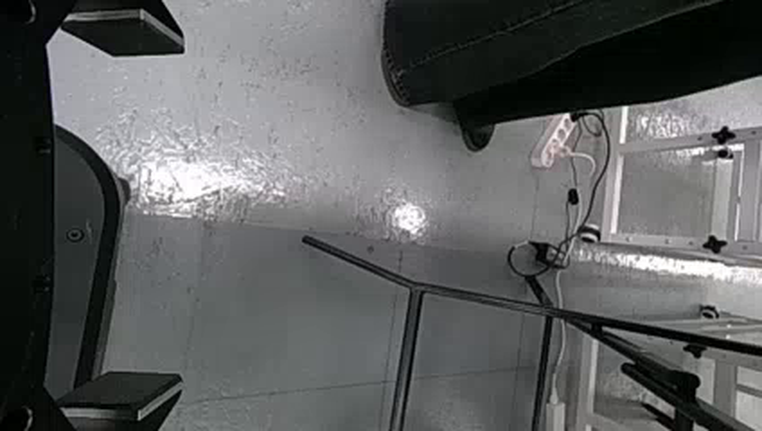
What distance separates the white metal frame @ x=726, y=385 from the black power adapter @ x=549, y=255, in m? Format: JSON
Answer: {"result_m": 0.644}
